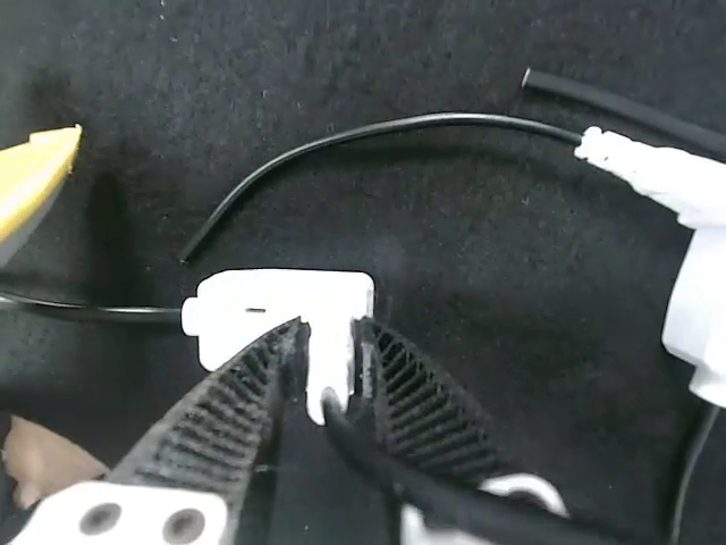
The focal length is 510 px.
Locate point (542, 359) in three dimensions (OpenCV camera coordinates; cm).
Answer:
(5.4, 2.7, 14.9)

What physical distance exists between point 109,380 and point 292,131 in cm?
10.4

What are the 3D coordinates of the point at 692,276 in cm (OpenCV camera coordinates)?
(8.6, 0.3, 13.3)

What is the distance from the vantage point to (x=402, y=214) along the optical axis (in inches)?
5.92

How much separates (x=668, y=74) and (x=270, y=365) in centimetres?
12.4

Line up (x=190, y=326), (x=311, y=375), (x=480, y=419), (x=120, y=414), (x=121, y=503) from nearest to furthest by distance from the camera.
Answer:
(x=121, y=503)
(x=480, y=419)
(x=311, y=375)
(x=190, y=326)
(x=120, y=414)

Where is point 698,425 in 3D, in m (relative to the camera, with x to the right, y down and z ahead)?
(0.096, 0.045, 0.144)

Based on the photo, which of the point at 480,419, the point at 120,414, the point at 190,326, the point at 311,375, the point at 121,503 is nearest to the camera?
the point at 121,503

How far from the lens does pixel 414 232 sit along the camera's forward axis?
5.93 inches

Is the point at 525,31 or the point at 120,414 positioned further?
the point at 120,414

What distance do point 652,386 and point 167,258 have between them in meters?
0.149

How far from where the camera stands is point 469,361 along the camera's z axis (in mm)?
153

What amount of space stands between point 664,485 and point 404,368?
0.095 metres

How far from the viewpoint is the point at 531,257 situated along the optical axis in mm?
146

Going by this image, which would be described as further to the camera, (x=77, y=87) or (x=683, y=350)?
(x=77, y=87)

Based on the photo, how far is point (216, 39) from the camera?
0.153 metres

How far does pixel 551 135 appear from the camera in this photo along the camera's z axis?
14.0 centimetres

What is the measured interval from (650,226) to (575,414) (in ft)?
0.187

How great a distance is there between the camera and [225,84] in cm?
15.4

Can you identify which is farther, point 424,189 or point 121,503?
point 424,189

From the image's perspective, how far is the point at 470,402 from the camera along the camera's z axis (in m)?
0.100

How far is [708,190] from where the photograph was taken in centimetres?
12.1

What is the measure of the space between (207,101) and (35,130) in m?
0.060
